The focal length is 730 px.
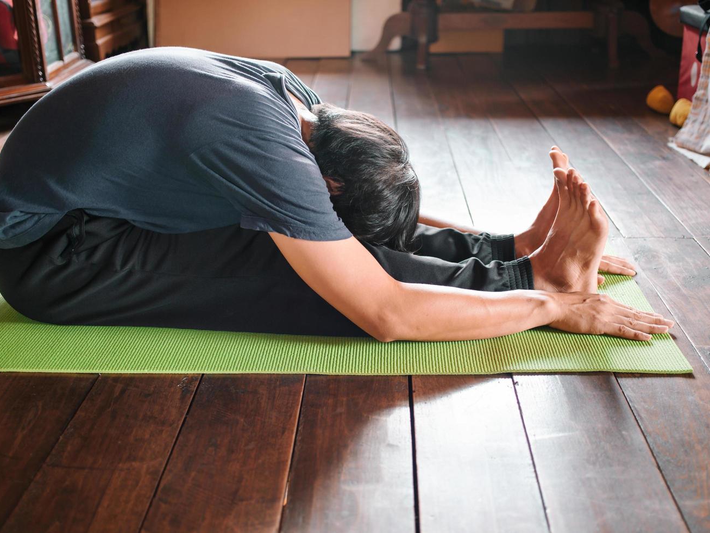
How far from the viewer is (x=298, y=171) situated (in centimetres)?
116

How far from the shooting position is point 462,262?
5.08 ft

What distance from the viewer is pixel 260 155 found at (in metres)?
1.15

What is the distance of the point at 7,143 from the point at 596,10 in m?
3.68

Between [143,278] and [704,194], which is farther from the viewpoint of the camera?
[704,194]

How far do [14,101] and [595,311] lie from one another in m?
2.50

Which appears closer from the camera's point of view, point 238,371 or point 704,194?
point 238,371

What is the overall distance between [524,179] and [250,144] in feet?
4.89

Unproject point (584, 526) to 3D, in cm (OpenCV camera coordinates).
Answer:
(32, 36, 100)

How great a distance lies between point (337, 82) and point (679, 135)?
5.77 ft

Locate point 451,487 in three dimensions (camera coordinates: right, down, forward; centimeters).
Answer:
(14, 33, 108)

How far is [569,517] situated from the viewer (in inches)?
40.1

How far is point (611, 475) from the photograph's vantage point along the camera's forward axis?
110 cm

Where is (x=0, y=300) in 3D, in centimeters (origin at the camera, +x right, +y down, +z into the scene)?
(-78, 7, 162)

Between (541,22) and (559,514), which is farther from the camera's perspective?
(541,22)

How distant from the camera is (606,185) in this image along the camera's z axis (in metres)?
2.38

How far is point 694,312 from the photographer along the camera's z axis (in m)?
1.58

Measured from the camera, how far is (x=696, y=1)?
11.9 feet

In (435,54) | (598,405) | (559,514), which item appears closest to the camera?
(559,514)

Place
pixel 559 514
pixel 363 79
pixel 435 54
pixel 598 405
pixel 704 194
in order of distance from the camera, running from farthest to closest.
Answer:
1. pixel 435 54
2. pixel 363 79
3. pixel 704 194
4. pixel 598 405
5. pixel 559 514

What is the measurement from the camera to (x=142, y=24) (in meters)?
4.56

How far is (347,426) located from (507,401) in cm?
29

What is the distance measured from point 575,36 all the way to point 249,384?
4.13 m
